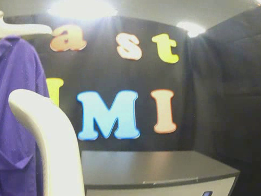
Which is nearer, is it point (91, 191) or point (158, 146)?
point (91, 191)

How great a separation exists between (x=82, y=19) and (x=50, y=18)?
219 millimetres

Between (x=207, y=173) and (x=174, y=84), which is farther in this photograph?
(x=174, y=84)

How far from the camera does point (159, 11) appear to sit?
9.842ft

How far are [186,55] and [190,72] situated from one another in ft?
0.490

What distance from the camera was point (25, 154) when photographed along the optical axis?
34.1 centimetres

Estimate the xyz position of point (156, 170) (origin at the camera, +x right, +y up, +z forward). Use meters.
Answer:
(0.090, -0.233, 0.487)

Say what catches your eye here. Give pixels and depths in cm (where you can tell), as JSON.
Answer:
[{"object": "cream garment steamer", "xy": [60, 186], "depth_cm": 9.4}, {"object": "low cabinet", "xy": [158, 174], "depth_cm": 45.3}, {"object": "white hanger", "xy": [0, 30]}]

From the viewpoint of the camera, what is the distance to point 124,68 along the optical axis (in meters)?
1.118

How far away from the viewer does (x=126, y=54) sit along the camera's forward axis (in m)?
1.150

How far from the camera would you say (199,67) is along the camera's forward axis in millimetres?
1244

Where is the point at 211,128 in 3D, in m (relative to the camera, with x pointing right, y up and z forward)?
(0.541, -0.180, 1.067)

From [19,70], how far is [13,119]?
146mm

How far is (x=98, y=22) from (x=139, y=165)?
1.083 metres

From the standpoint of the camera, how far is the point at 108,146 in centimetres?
97.2

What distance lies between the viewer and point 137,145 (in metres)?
1.028

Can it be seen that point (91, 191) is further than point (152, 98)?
No

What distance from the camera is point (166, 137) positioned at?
1.101 meters
